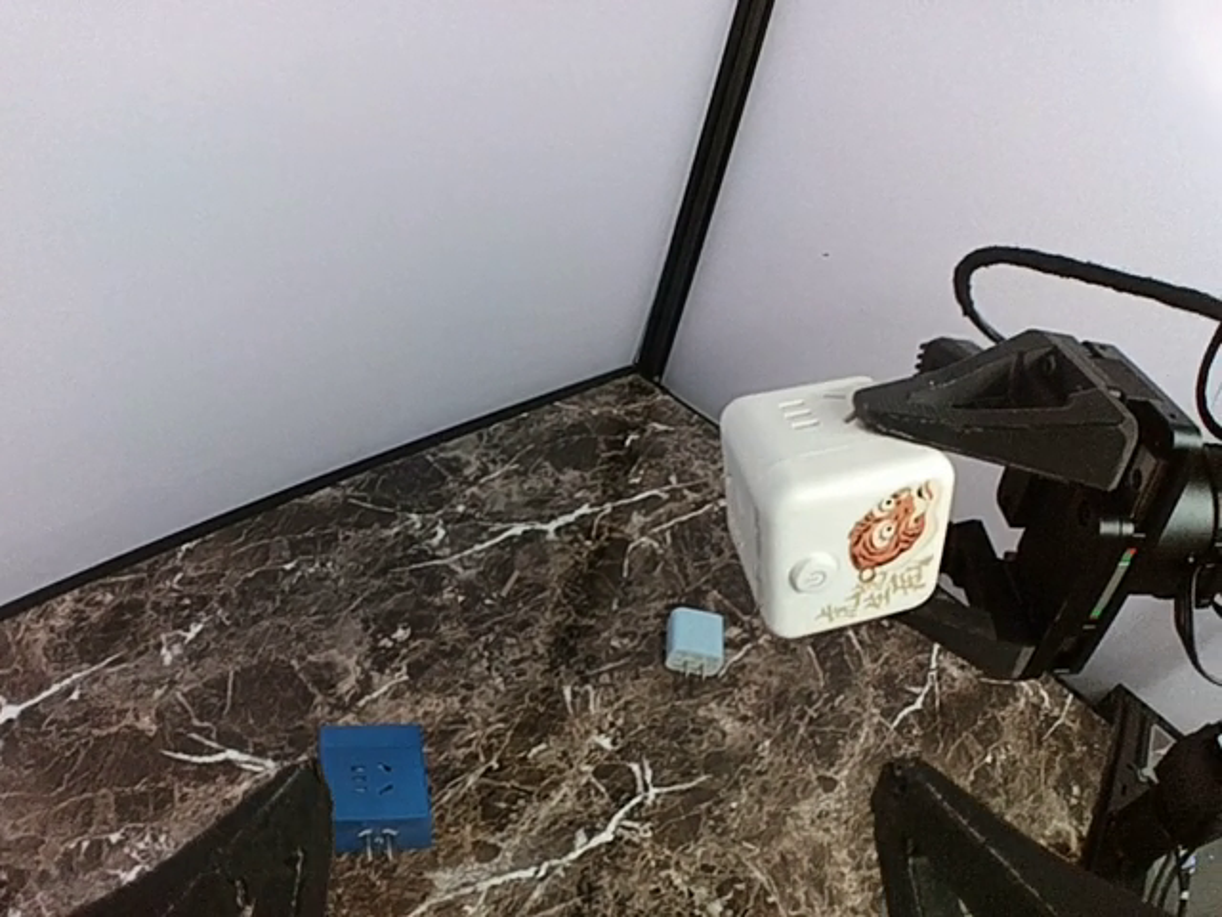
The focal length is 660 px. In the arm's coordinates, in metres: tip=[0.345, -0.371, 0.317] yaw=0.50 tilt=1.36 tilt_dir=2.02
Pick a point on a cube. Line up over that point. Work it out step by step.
Cube: at (375, 774)
Going straight down, the gripper lands: below the image
Error right in the image ≈ -0.071 m
Error up in the image ≈ 0.108 m
Image right, in the arm's axes = (cos(yaw), sin(yaw)) = (cos(0.50), sin(0.50)) = (0.878, 0.479)
Image up, in the arm's axes = (-sin(yaw), cos(yaw)) = (-0.479, 0.878)
Move = error right × image right + error up × image up = -0.071 × (0.878, 0.479) + 0.108 × (-0.479, 0.878) = (-0.114, 0.061) m
Goal = tip + move = (0.345, -0.371) + (-0.114, 0.061) = (0.231, -0.310) m
Length of the move = √((-0.114)² + 0.061²) = 0.129 m
Lined up already (within 0.02 m)? 0.129 ≥ 0.02, so no
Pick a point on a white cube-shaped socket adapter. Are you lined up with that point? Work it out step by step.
White cube-shaped socket adapter: at (837, 507)
Going straight down, the gripper lands: below the image
Error right in the image ≈ 0.060 m
Error up in the image ≈ 0.081 m
Image right, in the arm's axes = (cos(yaw), sin(yaw)) = (cos(0.50), sin(0.50)) = (0.878, 0.479)
Image up, in the arm's axes = (-sin(yaw), cos(yaw)) = (-0.479, 0.878)
Move = error right × image right + error up × image up = 0.060 × (0.878, 0.479) + 0.081 × (-0.479, 0.878) = (0.014, 0.100) m
Goal = tip + move = (0.345, -0.371) + (0.014, 0.100) = (0.359, -0.271) m
Length of the move = √(0.014² + 0.100²) = 0.101 m
Lined up (within 0.02 m)? 0.101 ≥ 0.02, so no
